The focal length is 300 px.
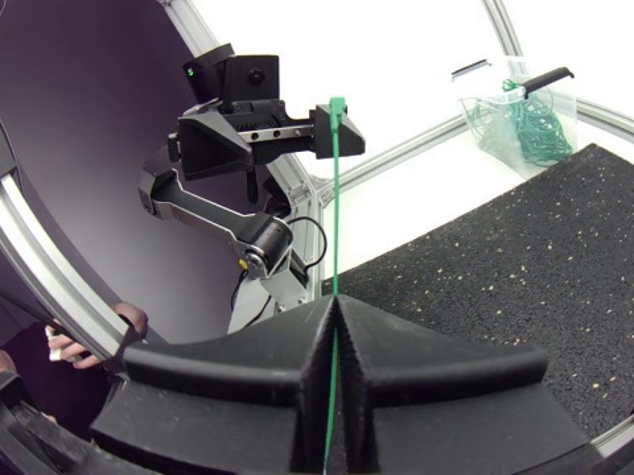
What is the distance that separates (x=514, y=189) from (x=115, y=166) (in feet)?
5.871

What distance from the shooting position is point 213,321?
67.25 inches

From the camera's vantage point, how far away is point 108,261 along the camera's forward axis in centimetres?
119.3

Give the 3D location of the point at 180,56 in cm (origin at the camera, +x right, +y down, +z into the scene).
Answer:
(-133.5, -168.7, 225.4)

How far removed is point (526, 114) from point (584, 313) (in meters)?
0.321

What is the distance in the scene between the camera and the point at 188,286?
5.358 ft

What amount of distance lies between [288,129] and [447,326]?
0.280m

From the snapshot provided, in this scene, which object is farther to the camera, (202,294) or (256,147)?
(202,294)

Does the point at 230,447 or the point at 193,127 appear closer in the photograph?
the point at 230,447

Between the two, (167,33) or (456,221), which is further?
(167,33)

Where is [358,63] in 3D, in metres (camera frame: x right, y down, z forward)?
(0.101, -0.447, 0.677)

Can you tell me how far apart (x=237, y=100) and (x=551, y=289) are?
1.268ft

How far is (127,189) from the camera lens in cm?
143.4

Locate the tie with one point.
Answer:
(337, 198)

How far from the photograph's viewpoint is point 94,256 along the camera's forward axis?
44.20 inches

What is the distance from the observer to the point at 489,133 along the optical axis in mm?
495

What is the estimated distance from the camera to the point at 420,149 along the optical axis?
0.750m

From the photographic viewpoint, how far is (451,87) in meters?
0.683
